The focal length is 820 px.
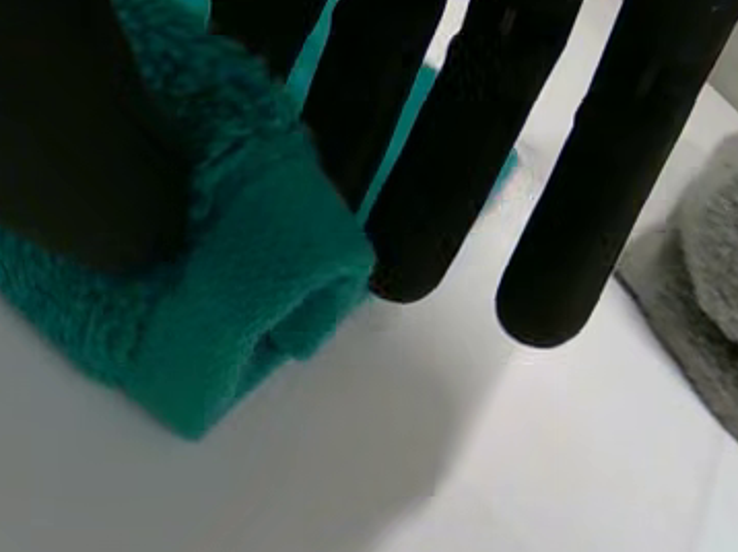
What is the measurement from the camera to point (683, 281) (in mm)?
249

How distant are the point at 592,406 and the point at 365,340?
72 mm

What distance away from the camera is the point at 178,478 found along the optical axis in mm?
124

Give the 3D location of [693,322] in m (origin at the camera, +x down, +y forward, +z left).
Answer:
(0.014, 0.245, -0.094)

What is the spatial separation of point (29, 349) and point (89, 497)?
26 mm

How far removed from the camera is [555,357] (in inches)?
8.54

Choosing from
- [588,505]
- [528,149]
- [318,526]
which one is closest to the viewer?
[318,526]

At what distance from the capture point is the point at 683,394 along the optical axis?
0.245 metres

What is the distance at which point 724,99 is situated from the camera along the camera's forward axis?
619mm

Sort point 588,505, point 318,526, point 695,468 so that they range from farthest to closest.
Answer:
point 695,468 > point 588,505 > point 318,526

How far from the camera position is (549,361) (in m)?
0.213

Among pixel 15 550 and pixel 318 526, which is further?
pixel 318 526

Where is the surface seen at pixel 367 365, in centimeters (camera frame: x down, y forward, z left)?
(1.9, 16.9, 0.0)

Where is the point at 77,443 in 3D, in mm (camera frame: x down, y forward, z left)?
(25, 117, 44)

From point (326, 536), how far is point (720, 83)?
0.580 m

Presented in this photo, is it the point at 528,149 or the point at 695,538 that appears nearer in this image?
the point at 695,538

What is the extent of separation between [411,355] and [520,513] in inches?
1.59

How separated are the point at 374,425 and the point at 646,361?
0.387 feet

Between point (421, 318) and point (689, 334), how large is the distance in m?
0.098

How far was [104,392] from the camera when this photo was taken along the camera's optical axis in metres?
0.125

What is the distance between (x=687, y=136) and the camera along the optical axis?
1.499 feet

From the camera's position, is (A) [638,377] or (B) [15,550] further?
(A) [638,377]

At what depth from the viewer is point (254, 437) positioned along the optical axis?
13.9cm
